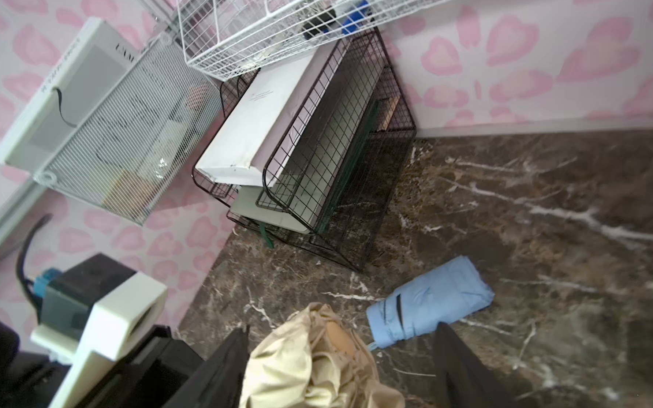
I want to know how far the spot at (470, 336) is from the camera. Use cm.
I'd estimate 30.2 cm.
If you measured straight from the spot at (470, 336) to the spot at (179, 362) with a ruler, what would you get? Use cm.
It's about 31.3 cm.
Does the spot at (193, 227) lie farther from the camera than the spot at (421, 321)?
Yes.
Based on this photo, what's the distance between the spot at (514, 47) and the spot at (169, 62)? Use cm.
My estimate is 62.4 cm.
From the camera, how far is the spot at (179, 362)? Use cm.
18.6 cm.
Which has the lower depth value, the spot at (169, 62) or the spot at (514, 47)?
the spot at (514, 47)
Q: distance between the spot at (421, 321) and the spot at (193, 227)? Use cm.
They're about 64.8 cm apart.
